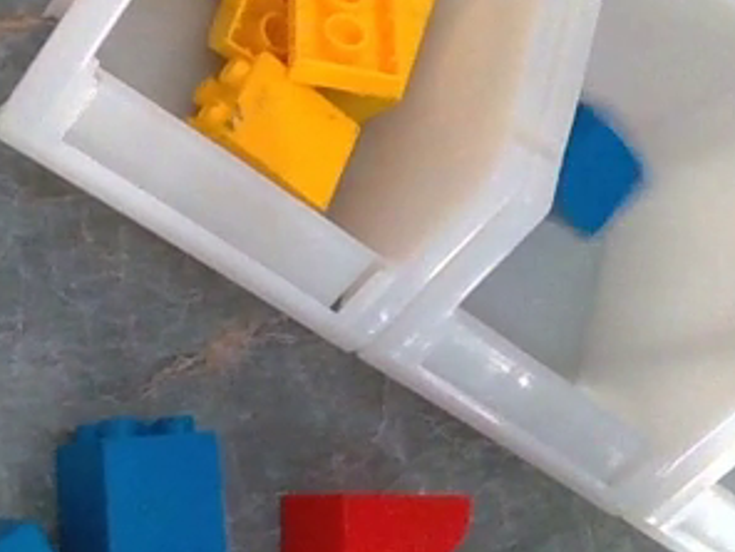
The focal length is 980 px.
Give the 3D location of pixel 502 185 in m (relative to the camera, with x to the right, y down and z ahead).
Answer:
(0.035, -0.024, 0.263)

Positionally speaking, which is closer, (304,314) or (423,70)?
(304,314)

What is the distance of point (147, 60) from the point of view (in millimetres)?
290

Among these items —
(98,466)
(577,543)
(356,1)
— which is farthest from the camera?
(577,543)

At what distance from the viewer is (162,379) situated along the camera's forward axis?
0.274m

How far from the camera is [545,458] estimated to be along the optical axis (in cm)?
31.7

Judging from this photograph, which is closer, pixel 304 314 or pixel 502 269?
pixel 304 314

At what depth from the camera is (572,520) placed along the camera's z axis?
367 millimetres

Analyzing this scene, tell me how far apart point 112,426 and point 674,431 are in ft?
0.621

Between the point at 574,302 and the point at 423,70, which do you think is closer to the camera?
the point at 423,70

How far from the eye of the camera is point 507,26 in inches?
11.64

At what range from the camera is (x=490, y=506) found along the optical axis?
343 mm

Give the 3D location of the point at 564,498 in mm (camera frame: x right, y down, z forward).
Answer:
(71, 81, 366)

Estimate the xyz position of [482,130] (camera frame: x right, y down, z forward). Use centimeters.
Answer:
(3.1, -4.0, 27.6)

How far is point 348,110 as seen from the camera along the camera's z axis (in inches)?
12.09

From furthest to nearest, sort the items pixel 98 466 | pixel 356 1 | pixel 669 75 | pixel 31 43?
pixel 669 75, pixel 356 1, pixel 31 43, pixel 98 466

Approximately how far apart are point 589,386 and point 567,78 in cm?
13.1

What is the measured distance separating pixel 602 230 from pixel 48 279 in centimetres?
23.3

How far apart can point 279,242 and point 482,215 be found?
0.054 m

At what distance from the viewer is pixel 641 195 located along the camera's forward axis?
16.01 inches

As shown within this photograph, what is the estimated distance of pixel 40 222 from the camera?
0.856ft

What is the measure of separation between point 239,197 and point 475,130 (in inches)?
2.80

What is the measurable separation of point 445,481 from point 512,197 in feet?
0.370
